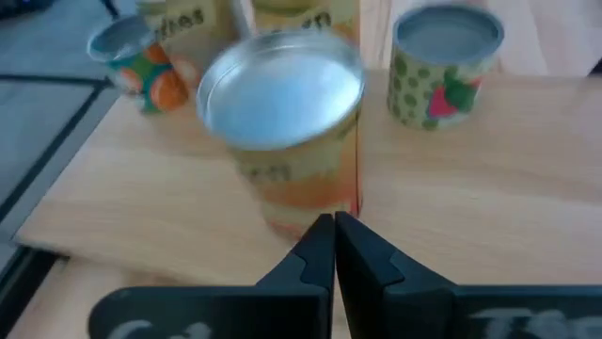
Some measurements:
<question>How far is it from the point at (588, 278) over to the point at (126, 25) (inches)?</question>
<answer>13.9</answer>
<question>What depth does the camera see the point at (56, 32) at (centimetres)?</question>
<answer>224.0</answer>
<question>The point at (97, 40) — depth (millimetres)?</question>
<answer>241</answer>
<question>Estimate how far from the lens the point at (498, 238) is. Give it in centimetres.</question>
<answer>17.1</answer>
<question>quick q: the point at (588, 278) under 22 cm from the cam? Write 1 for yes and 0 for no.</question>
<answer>1</answer>
